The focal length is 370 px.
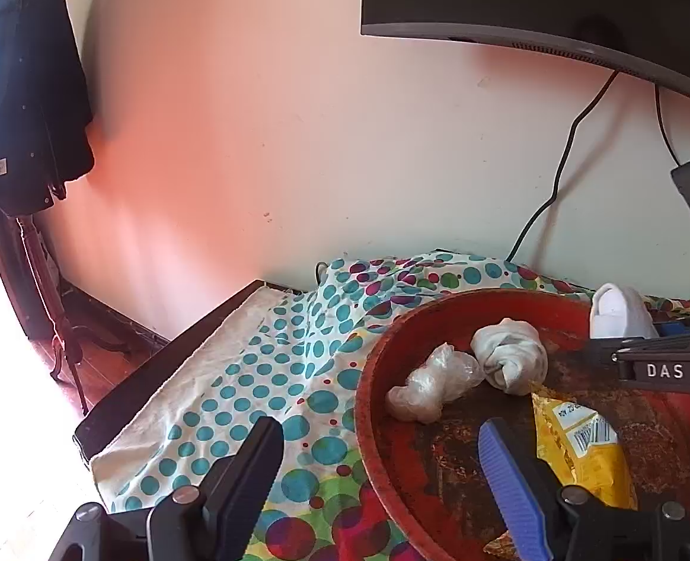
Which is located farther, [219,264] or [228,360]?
[219,264]

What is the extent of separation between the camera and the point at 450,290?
0.422m

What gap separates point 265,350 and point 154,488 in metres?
0.275

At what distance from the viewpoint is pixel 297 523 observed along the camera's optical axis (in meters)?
0.179

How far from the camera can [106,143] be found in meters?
0.871

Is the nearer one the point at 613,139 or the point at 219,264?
the point at 613,139

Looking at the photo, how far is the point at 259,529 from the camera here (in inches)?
6.84

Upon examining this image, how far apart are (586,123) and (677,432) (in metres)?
0.372

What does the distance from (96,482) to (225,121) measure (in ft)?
2.070

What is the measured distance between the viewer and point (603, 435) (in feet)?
0.468

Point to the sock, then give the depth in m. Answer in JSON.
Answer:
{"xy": [617, 311], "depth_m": 0.181}

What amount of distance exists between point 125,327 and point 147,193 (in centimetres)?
69.6

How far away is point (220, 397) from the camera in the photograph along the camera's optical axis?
1.513 feet

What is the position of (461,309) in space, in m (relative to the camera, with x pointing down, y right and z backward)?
(0.027, 0.111, -0.336)

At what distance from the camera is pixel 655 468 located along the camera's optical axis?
0.177 metres

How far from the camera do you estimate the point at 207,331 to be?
59.2 centimetres

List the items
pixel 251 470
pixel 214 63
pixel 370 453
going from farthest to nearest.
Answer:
pixel 214 63 > pixel 370 453 > pixel 251 470

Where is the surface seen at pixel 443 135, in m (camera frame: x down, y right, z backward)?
(-0.203, 0.131, -0.463)
